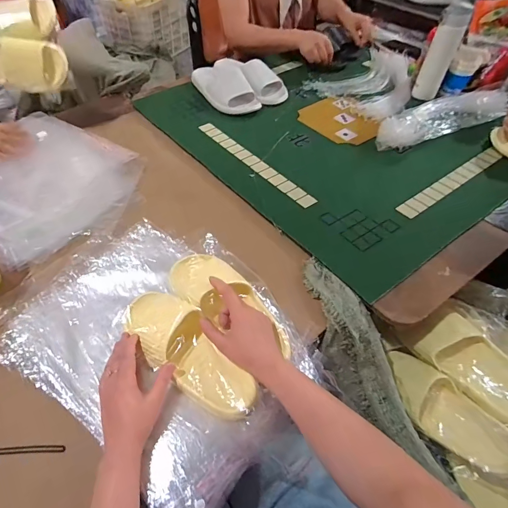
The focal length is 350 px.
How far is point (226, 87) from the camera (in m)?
0.994
